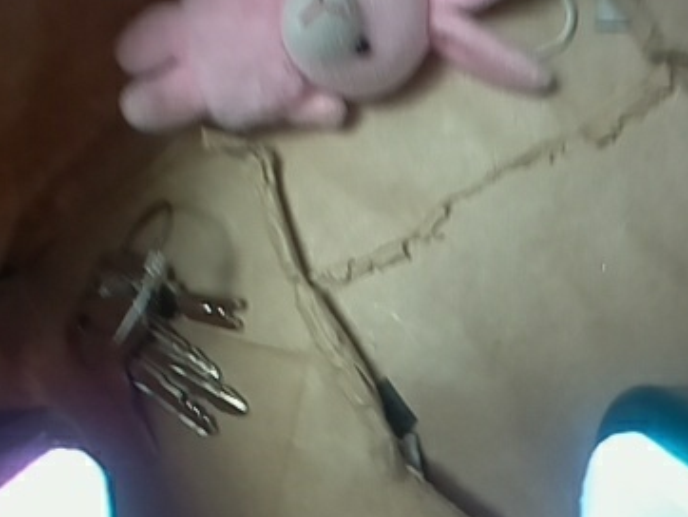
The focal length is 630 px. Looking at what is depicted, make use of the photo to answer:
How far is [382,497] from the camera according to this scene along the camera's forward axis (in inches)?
6.47

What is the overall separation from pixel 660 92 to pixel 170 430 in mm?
160

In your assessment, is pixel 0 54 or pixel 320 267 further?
pixel 320 267

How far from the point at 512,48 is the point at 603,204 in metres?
0.044

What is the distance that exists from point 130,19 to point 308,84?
0.054 m

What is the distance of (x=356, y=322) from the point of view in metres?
0.170

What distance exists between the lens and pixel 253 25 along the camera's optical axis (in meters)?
0.148

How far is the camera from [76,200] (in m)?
0.194

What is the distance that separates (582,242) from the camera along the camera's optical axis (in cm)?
15.4

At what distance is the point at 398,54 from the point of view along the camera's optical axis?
148 mm

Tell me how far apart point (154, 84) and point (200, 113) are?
0.045 ft

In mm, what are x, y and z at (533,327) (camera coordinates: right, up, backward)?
(46, -17, -157)

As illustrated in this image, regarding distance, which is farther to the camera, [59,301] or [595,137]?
[59,301]

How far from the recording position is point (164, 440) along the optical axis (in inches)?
7.32

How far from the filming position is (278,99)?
15.7 centimetres

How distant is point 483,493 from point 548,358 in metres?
0.037

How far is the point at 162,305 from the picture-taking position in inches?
7.32

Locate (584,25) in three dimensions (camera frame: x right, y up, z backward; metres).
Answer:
(0.060, 0.057, -0.153)

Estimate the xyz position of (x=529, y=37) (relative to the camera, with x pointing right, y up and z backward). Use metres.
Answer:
(0.047, 0.056, -0.157)

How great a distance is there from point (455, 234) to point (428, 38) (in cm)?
5.0
